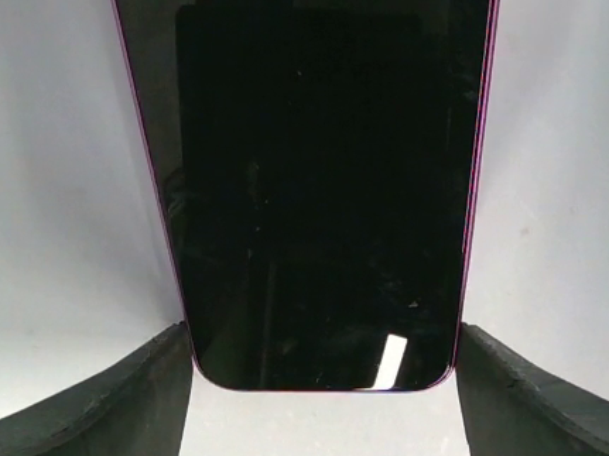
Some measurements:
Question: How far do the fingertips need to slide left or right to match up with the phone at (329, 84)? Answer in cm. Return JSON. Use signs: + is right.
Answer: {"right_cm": 0.2}

